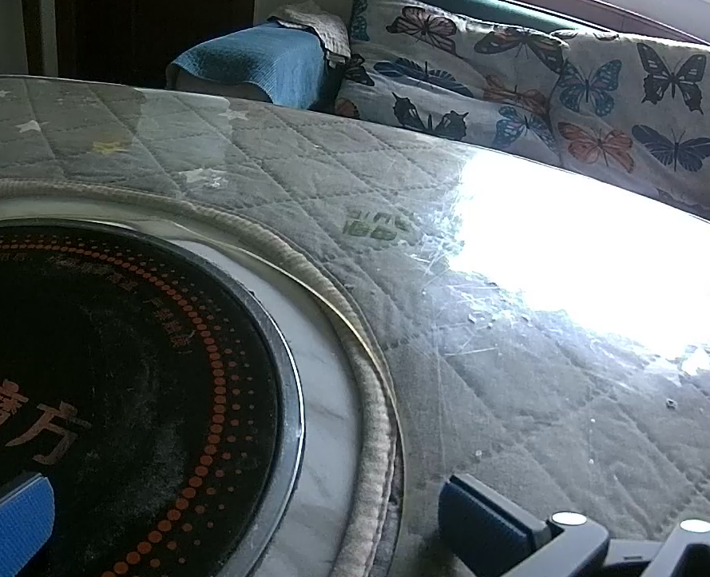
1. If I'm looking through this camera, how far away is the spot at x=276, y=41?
1.31 metres
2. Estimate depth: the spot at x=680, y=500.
0.18 metres
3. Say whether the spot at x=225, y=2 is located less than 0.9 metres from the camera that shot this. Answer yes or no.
no
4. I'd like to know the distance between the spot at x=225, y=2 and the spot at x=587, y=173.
1.46 metres
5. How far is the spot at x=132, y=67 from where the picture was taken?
2.31 metres
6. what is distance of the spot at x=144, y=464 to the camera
0.17 metres
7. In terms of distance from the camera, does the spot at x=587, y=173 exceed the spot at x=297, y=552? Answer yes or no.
yes
